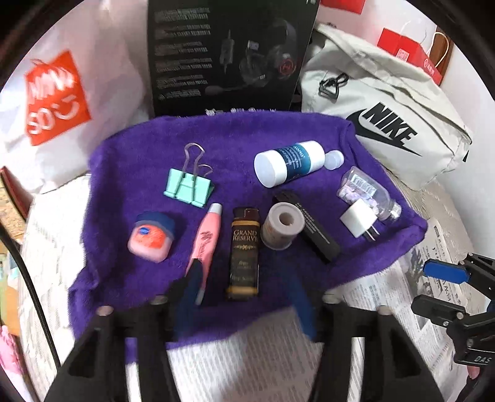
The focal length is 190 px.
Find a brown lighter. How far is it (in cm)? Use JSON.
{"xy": [244, 247], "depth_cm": 14.5}
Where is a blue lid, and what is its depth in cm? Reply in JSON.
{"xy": [157, 220], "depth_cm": 13.8}
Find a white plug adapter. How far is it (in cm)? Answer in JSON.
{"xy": [359, 218], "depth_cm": 15.9}
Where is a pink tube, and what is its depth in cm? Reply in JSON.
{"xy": [206, 238], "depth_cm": 14.4}
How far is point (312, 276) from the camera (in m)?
0.148
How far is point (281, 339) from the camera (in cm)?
12.1
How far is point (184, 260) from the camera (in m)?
0.143
